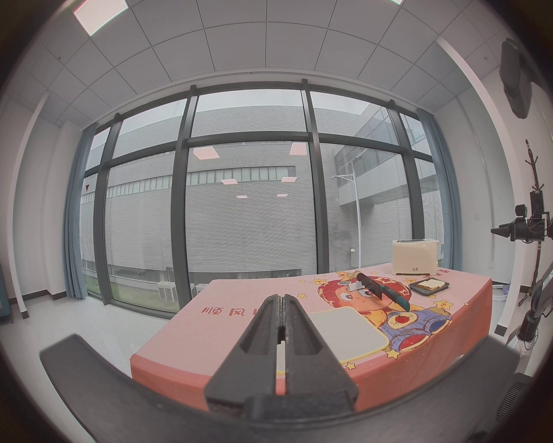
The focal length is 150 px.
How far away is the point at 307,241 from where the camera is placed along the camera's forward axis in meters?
1.517

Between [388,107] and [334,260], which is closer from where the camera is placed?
[334,260]

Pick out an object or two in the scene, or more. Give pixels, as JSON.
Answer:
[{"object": "stand", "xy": [539, 250]}]

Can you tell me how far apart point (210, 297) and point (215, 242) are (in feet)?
3.247

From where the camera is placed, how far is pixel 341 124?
5.162 feet

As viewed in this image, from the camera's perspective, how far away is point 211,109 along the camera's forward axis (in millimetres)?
1498

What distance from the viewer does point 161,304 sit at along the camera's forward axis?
53.37 inches

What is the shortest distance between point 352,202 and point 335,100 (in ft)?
4.600

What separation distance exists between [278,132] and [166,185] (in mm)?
1357

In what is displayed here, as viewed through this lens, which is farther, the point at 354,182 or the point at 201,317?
the point at 354,182

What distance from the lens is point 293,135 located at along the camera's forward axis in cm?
148.2

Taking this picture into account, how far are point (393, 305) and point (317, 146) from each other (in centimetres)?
152.1

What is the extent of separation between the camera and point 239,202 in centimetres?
149.2

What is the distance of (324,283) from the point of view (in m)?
0.639

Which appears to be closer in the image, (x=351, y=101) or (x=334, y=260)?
(x=334, y=260)

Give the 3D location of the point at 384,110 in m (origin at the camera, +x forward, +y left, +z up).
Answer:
(1.654, -1.667, 1.709)

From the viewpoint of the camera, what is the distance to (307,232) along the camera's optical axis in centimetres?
152.3

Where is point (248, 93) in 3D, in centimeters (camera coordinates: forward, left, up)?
(153.3, 34.0, 163.3)
